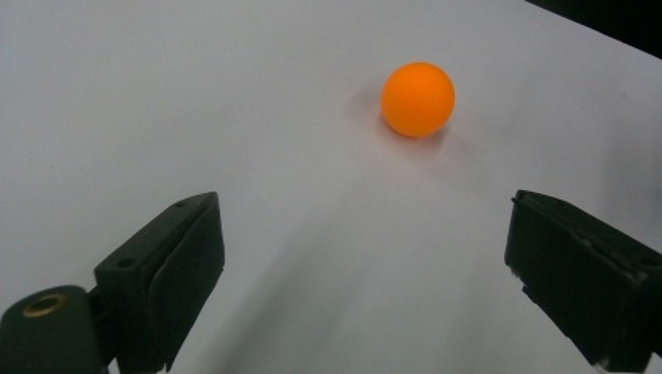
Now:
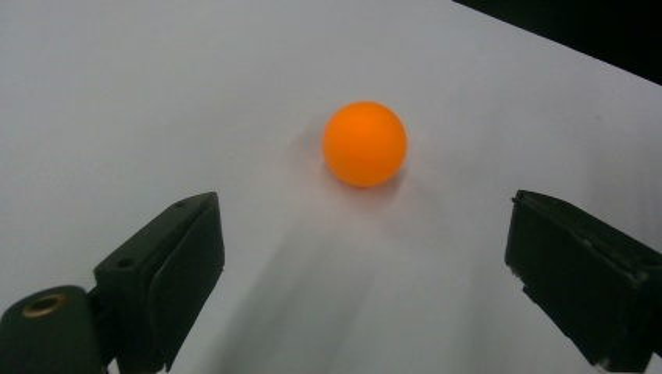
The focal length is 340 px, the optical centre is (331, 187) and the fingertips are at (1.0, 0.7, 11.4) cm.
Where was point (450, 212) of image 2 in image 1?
[487, 165]
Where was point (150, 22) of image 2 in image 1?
out of view
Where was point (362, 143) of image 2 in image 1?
[419, 95]
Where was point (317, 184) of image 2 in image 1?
[372, 134]
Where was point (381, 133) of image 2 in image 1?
[433, 90]
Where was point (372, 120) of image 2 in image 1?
[426, 79]
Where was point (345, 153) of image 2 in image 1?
[401, 106]
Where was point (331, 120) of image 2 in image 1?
[391, 77]
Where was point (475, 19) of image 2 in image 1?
[515, 4]
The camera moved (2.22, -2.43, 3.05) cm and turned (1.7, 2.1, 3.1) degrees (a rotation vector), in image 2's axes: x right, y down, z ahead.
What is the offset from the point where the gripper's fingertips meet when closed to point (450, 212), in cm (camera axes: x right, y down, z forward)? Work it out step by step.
Same point in image 1: (487, 165)
Lens distortion: small
Corrected for the turn = (487, 165) rotated by (-1.7, -2.1, -3.1) degrees = (471, 167)
Parallax in y = 167 - 212 = -45 px
Pixels from centre = 167 - 187 = -20 px
Depth = (focal length × move down - pixels from centre × move ahead) / parallax = (340 × (-2.43) - (-20) × 3.05) / (-45) = (-826.2 - (-61)) / (-45) = -765.2 / (-45) = 17.0 cm
Right of the camera = (x - centre x) × depth / focal length = (450 - 331) × 17.0 / 340 = 6.0 cm
Down from the camera = (y - centre y) × depth / focal length = (212 - 187) × 17.0 / 340 = 1.2 cm
From the fingertips = (right, down, depth) - fingertips = (6.0, 1.2, 17.0) - (1.0, 0.7, 11.4) = (5.0, 0.5, 5.6) cm
Would closing now pinch that exact spot? no
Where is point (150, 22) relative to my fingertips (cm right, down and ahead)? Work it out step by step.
Same point in image 1: out of view, so can't triangulate
Estimated depth ≈ 22.1 cm
Right of the camera ≈ -11.9 cm
Down from the camera ≈ -10.9 cm
From the fingertips = (right, down, depth) - fingertips = (-11.9, -10.9, 22.1) - (1.0, 0.7, 11.4) = (-12.9, -11.6, 10.7) cm
Would closing now pinch that exact spot? no
